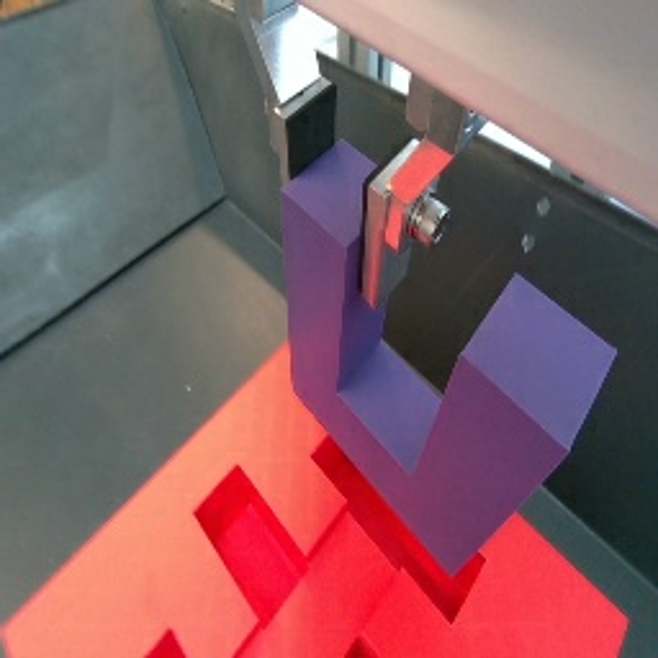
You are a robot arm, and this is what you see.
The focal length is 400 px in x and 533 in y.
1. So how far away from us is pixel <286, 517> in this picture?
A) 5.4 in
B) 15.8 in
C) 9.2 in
C
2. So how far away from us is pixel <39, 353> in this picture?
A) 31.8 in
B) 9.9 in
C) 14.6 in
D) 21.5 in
C
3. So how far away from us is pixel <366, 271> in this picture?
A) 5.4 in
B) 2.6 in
A
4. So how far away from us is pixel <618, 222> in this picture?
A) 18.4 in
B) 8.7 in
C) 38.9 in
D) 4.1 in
B
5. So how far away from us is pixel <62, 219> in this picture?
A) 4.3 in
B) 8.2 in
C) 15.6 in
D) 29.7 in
C
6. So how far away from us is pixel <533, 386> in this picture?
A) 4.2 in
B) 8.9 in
A
